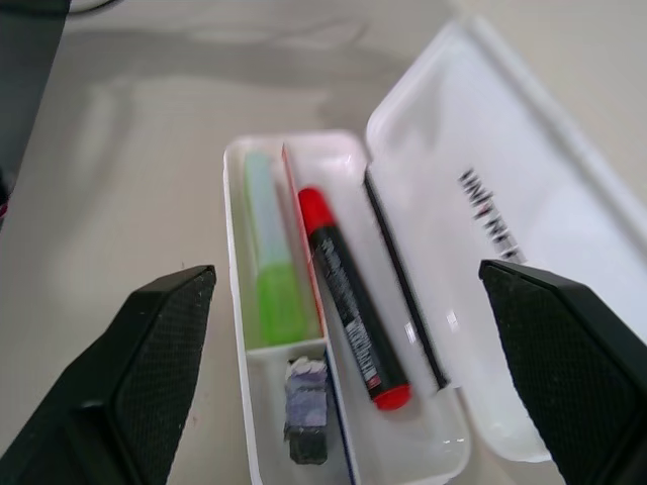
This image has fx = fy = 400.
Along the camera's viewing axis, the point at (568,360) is 0.069 metres out.
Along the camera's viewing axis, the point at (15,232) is 0.227 metres out.
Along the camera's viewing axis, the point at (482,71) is 0.176 metres out.
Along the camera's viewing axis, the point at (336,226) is 0.218 metres out.
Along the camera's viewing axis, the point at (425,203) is 0.200 metres out.
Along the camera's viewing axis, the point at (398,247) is 0.213 metres out.
